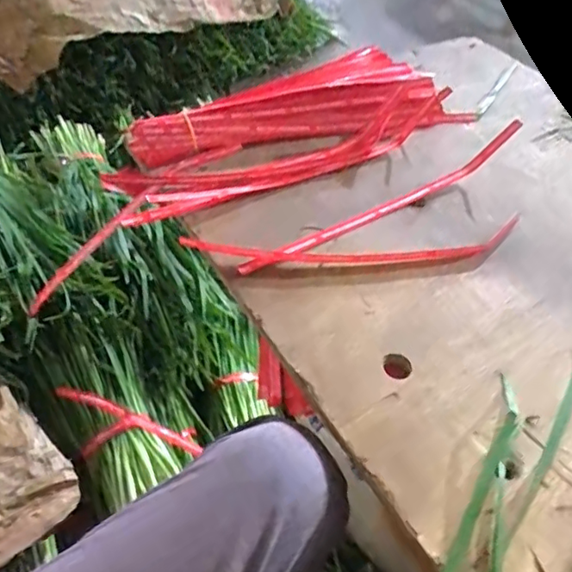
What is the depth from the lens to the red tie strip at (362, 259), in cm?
48.9
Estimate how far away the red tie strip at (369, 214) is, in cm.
51.2
